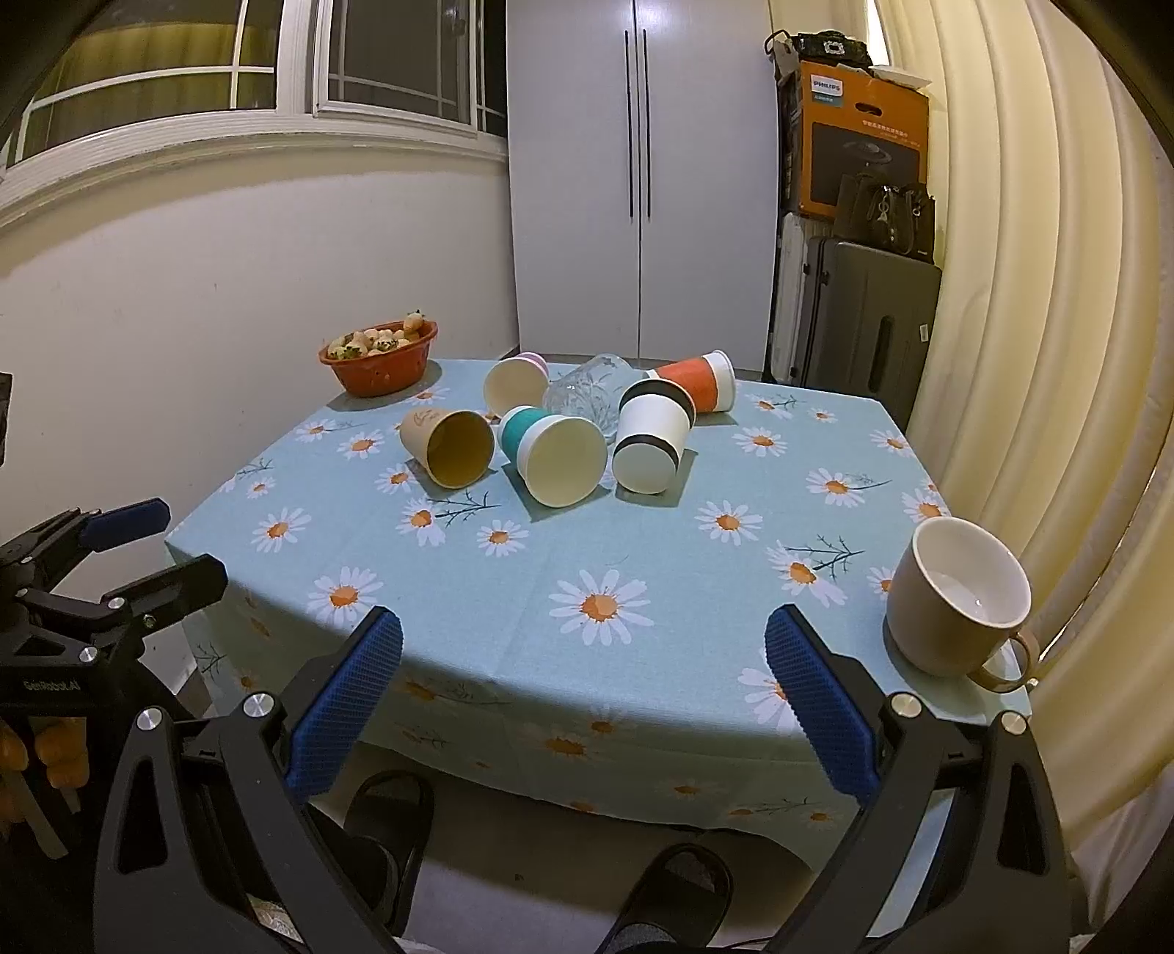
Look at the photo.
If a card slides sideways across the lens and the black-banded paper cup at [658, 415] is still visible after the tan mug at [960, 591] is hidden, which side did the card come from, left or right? right
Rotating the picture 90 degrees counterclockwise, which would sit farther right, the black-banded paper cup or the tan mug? the tan mug
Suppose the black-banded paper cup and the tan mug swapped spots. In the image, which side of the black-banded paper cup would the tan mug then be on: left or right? left
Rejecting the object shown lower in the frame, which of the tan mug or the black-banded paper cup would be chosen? the black-banded paper cup
